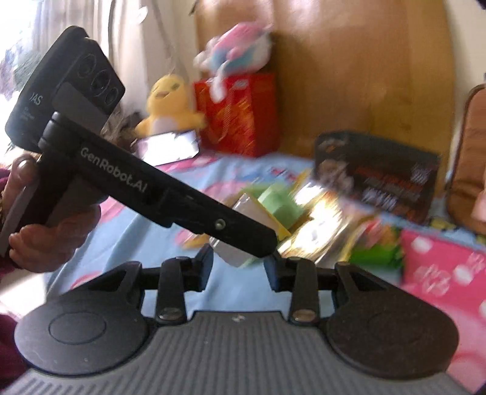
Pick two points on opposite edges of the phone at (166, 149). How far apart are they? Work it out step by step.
Physical size ≈ 7.7 cm
Endpoints: (163, 133), (170, 163)
Size in pixels = sqrt((170 - 163)^2 + (163 - 133)^2) = 31 px
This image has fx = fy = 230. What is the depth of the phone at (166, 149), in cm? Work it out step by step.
Depth = focal length * physical size / size in pixels = 230 * 7.7 / 31 = 57.1 cm
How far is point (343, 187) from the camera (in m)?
0.33
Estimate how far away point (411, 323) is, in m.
0.04
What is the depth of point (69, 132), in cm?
7.1
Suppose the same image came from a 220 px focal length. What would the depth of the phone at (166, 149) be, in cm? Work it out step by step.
Depth = focal length * physical size / size in pixels = 220 * 7.7 / 31 = 54.6 cm
